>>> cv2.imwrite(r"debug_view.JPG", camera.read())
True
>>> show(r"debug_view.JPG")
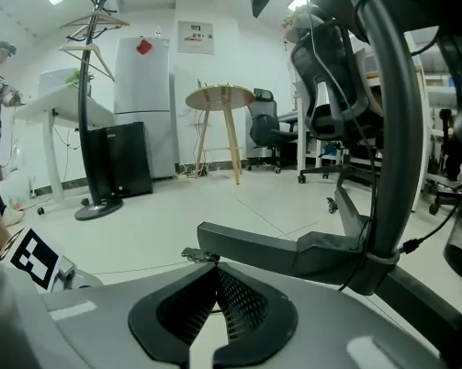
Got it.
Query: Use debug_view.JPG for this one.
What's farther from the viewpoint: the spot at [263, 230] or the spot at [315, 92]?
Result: The spot at [315, 92] is the more distant one.
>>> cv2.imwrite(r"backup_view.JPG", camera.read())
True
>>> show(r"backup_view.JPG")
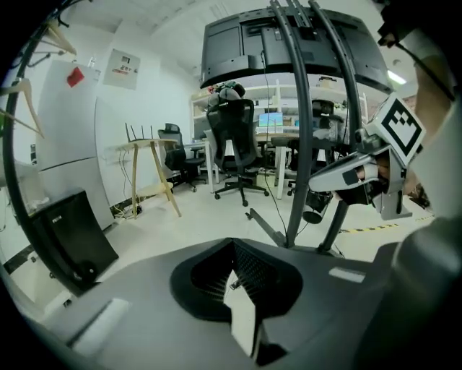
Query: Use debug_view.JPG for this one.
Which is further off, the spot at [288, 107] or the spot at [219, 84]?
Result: The spot at [288, 107], it's more distant.
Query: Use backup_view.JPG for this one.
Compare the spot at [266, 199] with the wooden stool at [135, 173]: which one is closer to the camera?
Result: It's the wooden stool at [135, 173].
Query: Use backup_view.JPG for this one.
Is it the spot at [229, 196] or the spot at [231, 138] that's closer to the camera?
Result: It looks like the spot at [231, 138] is nearer.
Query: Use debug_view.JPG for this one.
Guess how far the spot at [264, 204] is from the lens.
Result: Its depth is about 653mm.
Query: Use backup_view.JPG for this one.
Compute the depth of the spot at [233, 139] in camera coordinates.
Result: Somewhere near 1009mm.
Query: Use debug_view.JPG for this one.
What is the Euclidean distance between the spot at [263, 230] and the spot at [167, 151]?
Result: About 1188mm, straight-line.
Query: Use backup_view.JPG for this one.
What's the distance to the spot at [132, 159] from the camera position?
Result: Looks like 1129mm.
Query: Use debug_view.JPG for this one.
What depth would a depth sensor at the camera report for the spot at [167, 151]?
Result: It's about 1251mm away.
